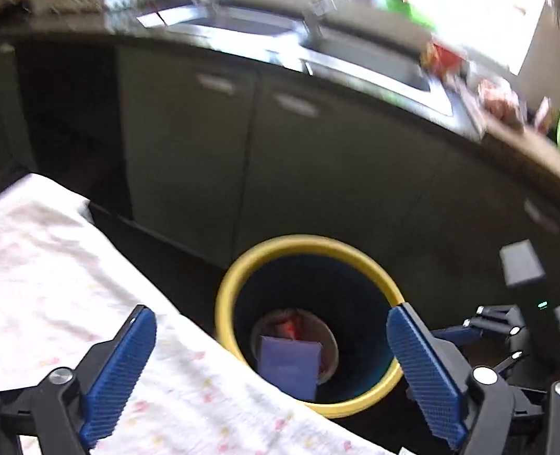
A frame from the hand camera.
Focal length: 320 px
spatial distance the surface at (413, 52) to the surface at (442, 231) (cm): 65
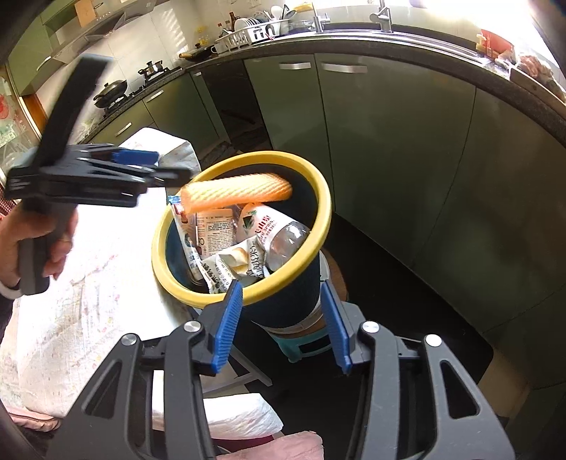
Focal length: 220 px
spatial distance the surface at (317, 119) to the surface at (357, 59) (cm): 28
